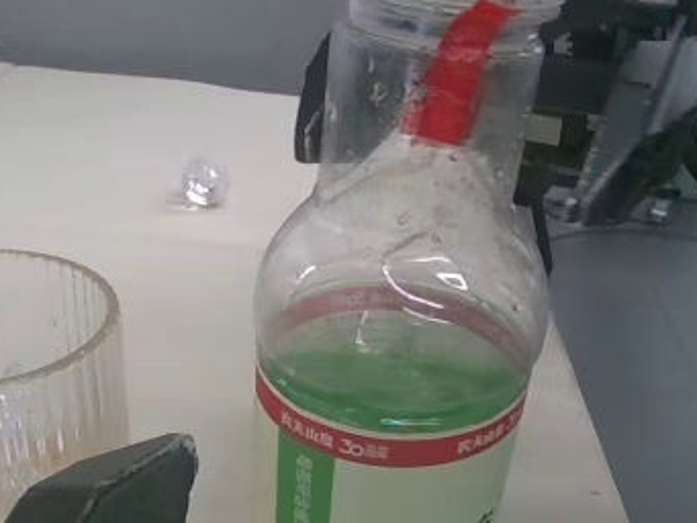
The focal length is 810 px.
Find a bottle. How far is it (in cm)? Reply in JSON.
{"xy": [401, 303], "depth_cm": 15.5}
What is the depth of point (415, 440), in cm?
16.1
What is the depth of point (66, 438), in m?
0.188
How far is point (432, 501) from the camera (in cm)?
16.9
